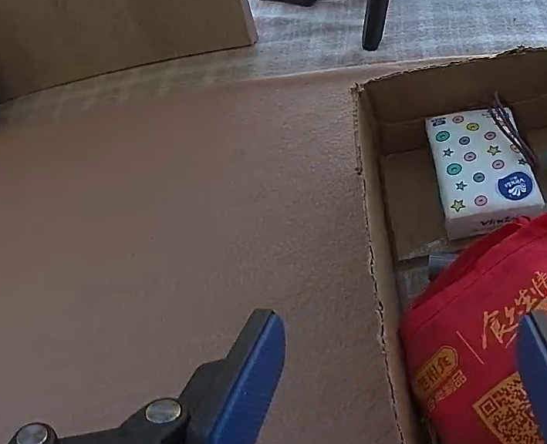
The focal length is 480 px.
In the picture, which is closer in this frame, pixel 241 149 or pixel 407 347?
pixel 407 347

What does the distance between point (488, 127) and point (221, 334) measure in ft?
0.65

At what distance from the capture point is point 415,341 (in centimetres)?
19.9

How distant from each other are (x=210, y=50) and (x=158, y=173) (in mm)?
143

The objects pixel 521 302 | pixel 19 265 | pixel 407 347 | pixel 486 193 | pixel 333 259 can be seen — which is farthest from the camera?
pixel 19 265

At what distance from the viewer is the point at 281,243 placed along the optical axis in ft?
0.98

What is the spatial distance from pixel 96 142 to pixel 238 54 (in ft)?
0.51

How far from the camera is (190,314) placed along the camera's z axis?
29.5 centimetres

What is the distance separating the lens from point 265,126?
1.166ft

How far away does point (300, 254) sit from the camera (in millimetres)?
290

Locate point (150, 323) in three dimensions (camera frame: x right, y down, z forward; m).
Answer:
(-0.082, 0.065, 0.302)

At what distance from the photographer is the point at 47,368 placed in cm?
31.2

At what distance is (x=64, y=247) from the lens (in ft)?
1.20

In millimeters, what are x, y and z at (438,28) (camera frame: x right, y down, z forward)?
(134, -165, 361)

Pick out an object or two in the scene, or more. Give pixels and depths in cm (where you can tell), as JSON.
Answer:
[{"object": "red bag", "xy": [519, 355]}, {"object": "table", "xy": [126, 216], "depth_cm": 35.6}]

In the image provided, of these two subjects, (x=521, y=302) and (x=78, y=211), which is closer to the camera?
(x=521, y=302)

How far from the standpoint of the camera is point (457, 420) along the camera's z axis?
162mm

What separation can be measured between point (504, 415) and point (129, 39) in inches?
17.72
